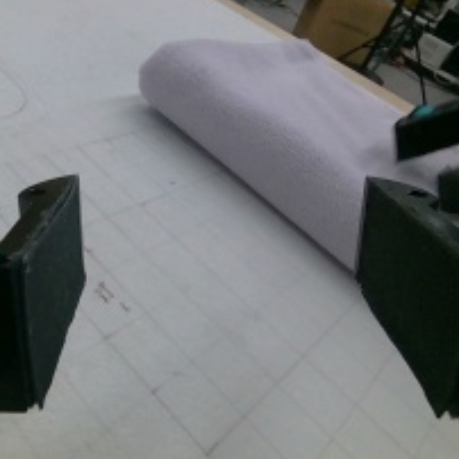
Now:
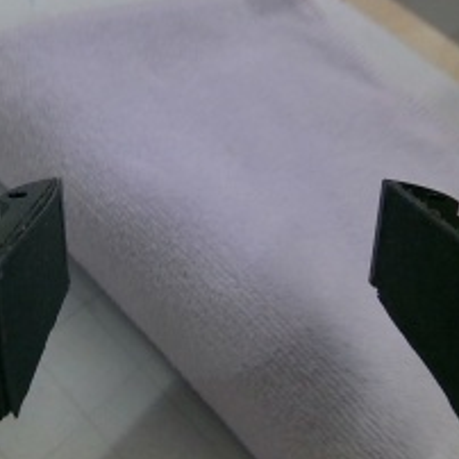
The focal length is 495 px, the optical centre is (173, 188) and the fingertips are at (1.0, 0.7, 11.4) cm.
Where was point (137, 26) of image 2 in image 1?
[235, 49]
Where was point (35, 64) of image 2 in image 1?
[194, 54]
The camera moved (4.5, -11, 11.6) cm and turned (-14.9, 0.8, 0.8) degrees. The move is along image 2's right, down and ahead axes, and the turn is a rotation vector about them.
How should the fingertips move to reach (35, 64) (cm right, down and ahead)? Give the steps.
Same point in image 1: (194, 54)
Lens distortion: small
With the camera's turn undone = (194, 54) rotated by (14.9, -0.8, -0.8) degrees = (186, -98)
Shift in y = -98 - 64 = -162 px
Pixels from centre = -98 - 188 = -286 px
Depth = (focal length * move down - pixels from centre * move ahead) / shift = (495 * (-11) - (-286) * 11.6) / (-162) = (-5445 - (-3317.6)) / (-162) = -2127.4 / (-162) = 13.1 cm
Right of the camera = (x - centre x) * depth / focal length = (35 - 173) * 13.1 / 495 = -3.7 cm
Down from the camera = (y - centre y) * depth / focal length = (64 - 188) * 13.1 / 495 = -3.3 cm
Offset = (right, down, depth) - fingertips = (-3.7, -3.3, 13.1) - (1.0, 0.7, 11.4) = (-4.7, -4.0, 1.7) cm
If I closed now, would that point be between the fingertips? no
